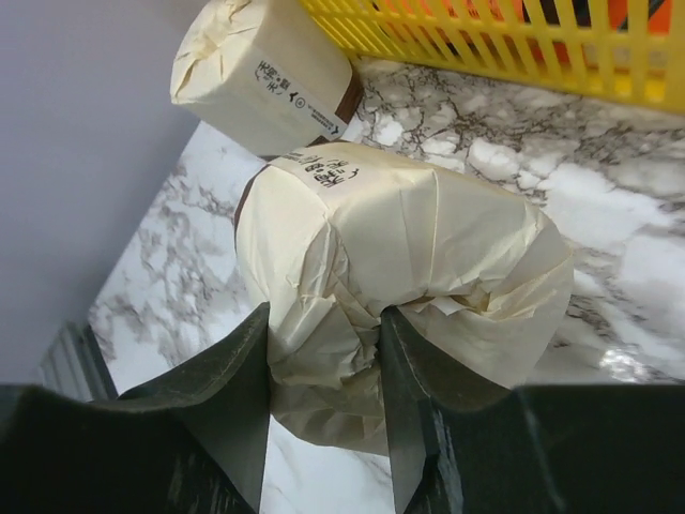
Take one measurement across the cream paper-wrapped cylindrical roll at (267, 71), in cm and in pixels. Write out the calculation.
Actual size ~ 14.5 cm
Endpoints: (193, 24), (347, 122)
Size in pixels = sqrt((347 - 193)**2 + (122 - 24)**2) = 183 px
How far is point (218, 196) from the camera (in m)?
0.445
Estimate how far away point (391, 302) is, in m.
0.128
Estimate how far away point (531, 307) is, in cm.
13.8
